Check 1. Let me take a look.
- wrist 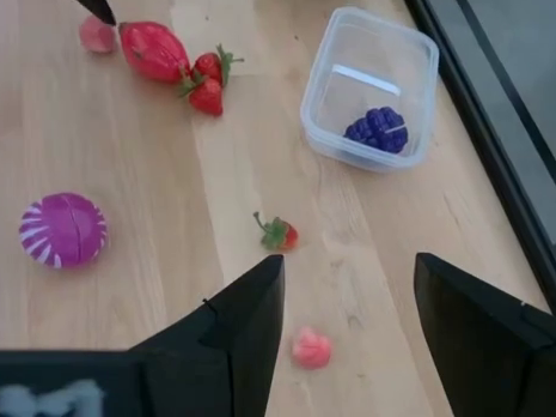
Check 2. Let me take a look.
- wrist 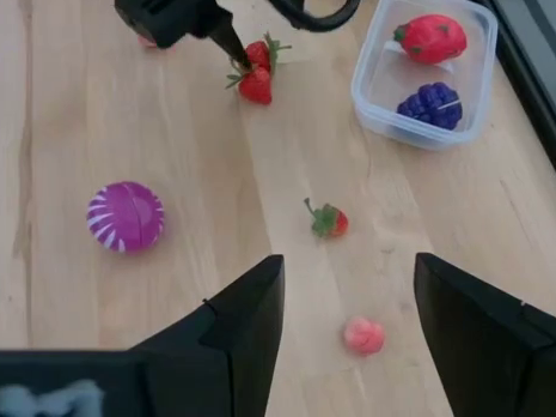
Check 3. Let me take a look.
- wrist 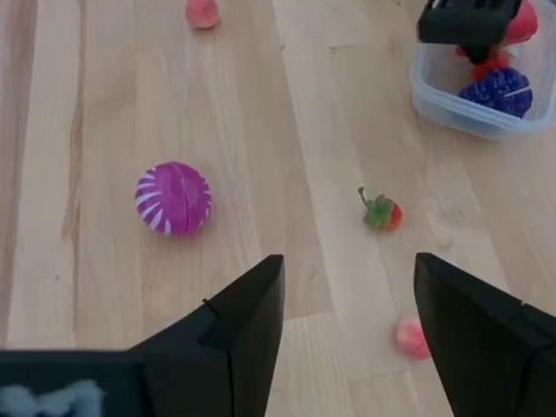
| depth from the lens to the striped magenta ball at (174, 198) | 27.6 cm. |
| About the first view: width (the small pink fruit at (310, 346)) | 3.0 cm. |
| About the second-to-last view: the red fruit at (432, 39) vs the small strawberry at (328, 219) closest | The small strawberry. |
